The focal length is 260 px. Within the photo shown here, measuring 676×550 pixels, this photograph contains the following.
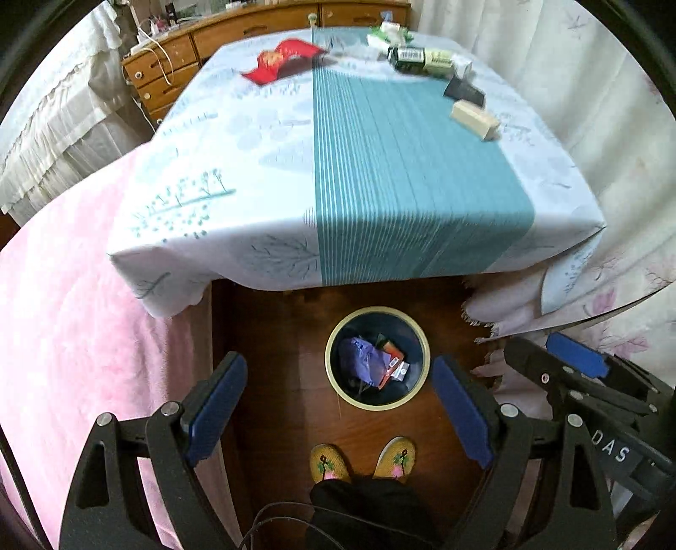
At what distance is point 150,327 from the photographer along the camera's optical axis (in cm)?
33.4

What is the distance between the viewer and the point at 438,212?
221mm

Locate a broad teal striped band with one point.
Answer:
(405, 169)

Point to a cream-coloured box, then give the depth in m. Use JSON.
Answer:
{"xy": [475, 118], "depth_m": 0.246}

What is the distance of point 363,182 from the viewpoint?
0.23m

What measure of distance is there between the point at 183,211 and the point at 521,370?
31.3 cm

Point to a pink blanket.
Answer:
(63, 321)

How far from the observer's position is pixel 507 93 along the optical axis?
1.094 ft

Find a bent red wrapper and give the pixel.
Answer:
[283,59]

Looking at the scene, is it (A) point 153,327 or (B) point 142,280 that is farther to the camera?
(A) point 153,327

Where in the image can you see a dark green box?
(407, 57)

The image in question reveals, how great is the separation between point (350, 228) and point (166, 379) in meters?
0.36

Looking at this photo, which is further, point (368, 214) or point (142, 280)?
point (142, 280)

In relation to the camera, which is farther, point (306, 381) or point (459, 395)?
point (306, 381)

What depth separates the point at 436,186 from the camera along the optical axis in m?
0.23

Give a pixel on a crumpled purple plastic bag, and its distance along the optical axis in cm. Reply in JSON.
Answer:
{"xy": [359, 360], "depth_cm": 68.5}

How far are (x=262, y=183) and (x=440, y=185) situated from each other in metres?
0.18

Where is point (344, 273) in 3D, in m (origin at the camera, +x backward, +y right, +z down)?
(-0.293, 0.008, -0.014)

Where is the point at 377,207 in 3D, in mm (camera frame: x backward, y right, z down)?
(-222, 36, -70)

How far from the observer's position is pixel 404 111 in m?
0.28

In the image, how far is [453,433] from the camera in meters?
0.71

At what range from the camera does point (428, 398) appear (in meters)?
0.77

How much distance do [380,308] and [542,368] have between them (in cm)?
50.5
